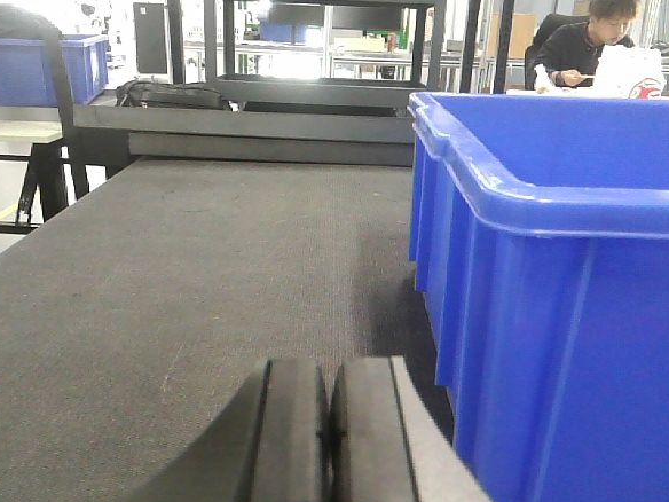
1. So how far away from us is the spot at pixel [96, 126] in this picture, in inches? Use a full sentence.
In this image, the depth of the spot at pixel [96, 126] is roughly 36.7 inches.
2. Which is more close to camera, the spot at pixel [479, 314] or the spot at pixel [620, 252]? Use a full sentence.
Of the spot at pixel [479, 314] and the spot at pixel [620, 252], the shallower in depth is the spot at pixel [620, 252].
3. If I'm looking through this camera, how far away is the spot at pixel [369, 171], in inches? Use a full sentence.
Measured from the camera, the spot at pixel [369, 171] is 37.3 inches away.
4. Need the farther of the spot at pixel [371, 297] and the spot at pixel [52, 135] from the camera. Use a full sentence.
For the spot at pixel [371, 297] versus the spot at pixel [52, 135], the deeper object is the spot at pixel [52, 135].
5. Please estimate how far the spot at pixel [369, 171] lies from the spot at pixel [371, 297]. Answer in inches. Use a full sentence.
In the real scene, the spot at pixel [369, 171] and the spot at pixel [371, 297] are separated by 17.9 inches, point to point.
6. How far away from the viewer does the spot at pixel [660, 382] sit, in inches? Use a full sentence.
The spot at pixel [660, 382] is at a depth of 10.2 inches.
